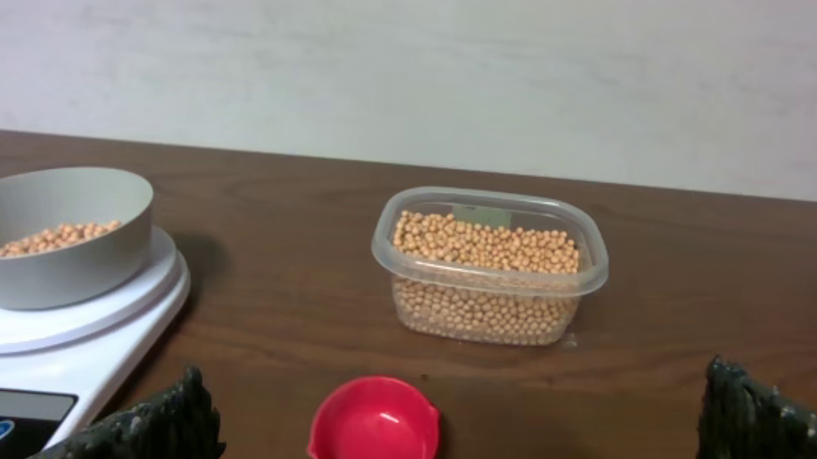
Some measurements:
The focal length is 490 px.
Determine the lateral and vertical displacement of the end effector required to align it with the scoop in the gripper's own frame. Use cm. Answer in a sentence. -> Lining up the fingers on the scoop means moving them 4.1 centimetres to the left and 13.3 centimetres down.
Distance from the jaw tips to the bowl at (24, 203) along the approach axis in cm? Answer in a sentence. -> In the gripper's forward direction, the gap from the tips to the bowl at (24, 203) measures 23.9 centimetres.
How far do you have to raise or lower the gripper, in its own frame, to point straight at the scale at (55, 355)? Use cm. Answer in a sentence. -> The gripper's vertical error to the scale at (55, 355), expressed in its own frame, is 10.5 centimetres down.
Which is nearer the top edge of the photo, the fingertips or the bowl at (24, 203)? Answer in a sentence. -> The bowl at (24, 203) is closer to the top edge than the fingertips.
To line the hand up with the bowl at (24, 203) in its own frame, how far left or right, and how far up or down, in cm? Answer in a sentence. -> The alignment correction needed for the bowl at (24, 203) in the tool frame is 29.0 centimetres to the left and 4.0 centimetres down.
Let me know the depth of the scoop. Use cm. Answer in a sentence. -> Relative to the camera, the scoop sits at a depth of 26.4 centimetres.
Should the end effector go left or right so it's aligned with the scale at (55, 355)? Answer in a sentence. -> From the hand's current position, the scale is to the left.
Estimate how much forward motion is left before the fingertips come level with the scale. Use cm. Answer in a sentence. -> The axial distance from the jaws to the scale is 15.8 centimetres.
